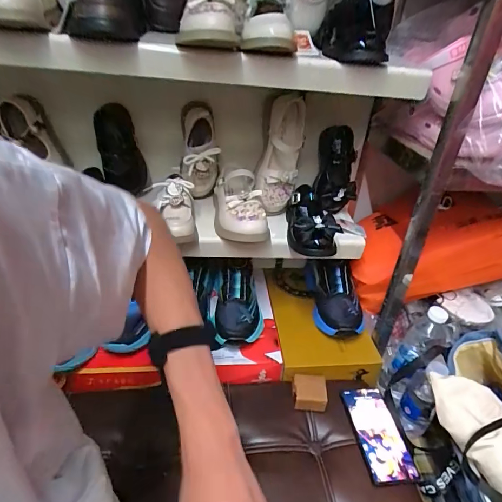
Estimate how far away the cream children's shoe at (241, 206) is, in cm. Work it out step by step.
Edge pixels: (241, 168), (241, 242)
Real size across the view ≈ 13.9 cm
Size in pixels = 242 - 168 = 74 px
Focal length ≈ 370 px
Distance from the camera = focal length · real size / size in pixels = 370 · 13.9 / 74 = 69.5 cm
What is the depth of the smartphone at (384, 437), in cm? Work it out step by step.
Edge pixels: (360, 388), (398, 484)
Real size across the view ≈ 17.2 cm
Size in pixels = √((398 - 360)² + (484 - 388)²) = 103 px
Distance from the camera = focal length · real size / size in pixels = 370 · 17.2 / 103 = 61.8 cm
